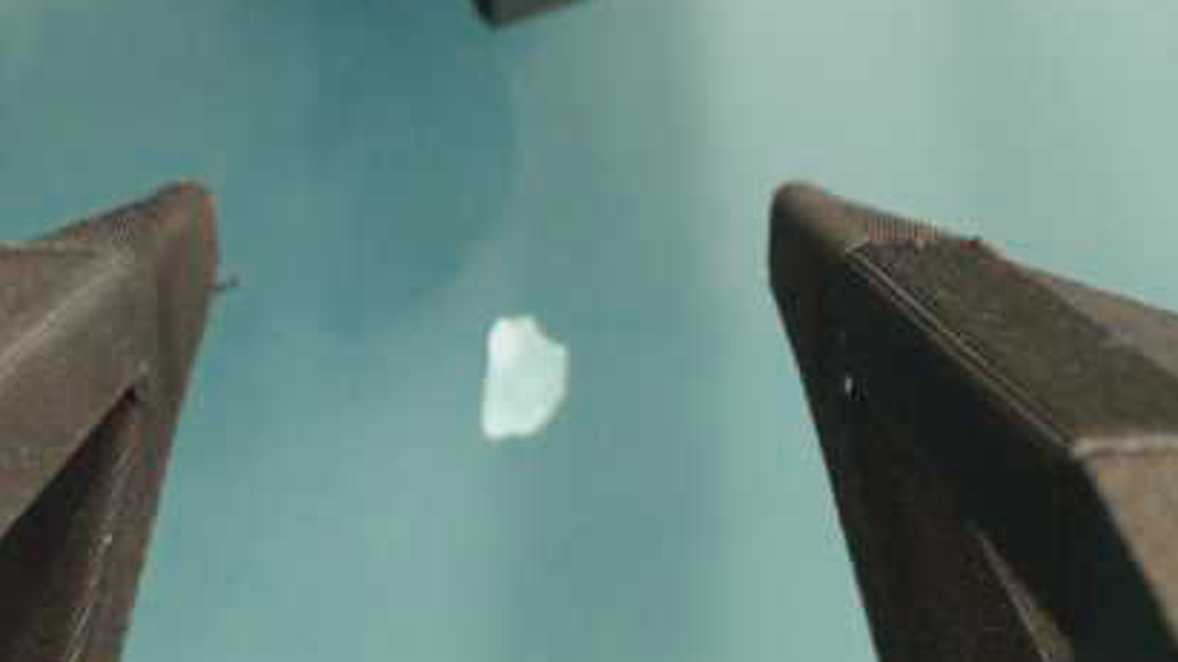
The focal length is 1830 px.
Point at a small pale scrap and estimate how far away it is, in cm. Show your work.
Pixel: (525, 362)
Opposite edges: (521, 436), (531, 316)
Apparent size = sqrt((531 - 521)^2 + (436 - 316)^2) = 120 px
Actual size ≈ 1.8 cm
Distance from the camera = focal length * actual size / apparent size = 1830 * 1.8 / 120 = 27.4 cm
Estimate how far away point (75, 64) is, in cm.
29.1
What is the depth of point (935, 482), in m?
0.13
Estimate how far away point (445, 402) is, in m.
0.27
